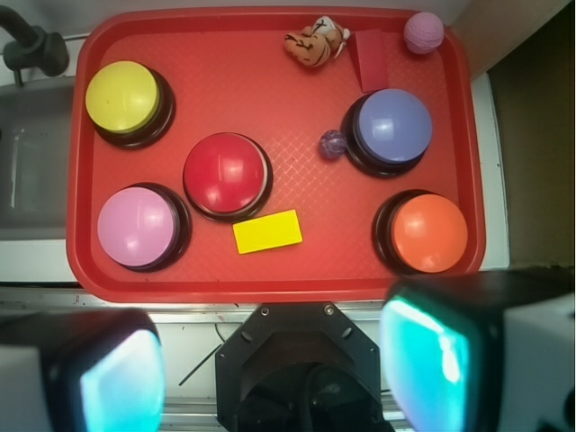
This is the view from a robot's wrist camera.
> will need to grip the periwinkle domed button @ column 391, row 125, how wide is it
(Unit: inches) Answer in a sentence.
To grasp the periwinkle domed button @ column 391, row 125, the gripper must open about 3in.
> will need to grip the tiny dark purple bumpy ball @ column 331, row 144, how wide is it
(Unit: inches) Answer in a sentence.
To grasp the tiny dark purple bumpy ball @ column 331, row 144, the gripper must open about 1in.
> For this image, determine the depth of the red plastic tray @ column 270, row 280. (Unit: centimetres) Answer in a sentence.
The estimated depth of the red plastic tray @ column 270, row 280 from the camera is 29cm.
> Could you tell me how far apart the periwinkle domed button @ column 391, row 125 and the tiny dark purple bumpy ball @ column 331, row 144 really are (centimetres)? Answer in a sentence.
The estimated distance from the tiny dark purple bumpy ball @ column 331, row 144 to the periwinkle domed button @ column 391, row 125 is 6cm.
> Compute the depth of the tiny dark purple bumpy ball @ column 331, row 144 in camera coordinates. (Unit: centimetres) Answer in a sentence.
The range from the camera to the tiny dark purple bumpy ball @ column 331, row 144 is 28cm.
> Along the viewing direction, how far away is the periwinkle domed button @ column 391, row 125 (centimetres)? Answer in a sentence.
The periwinkle domed button @ column 391, row 125 has a depth from the camera of 27cm.
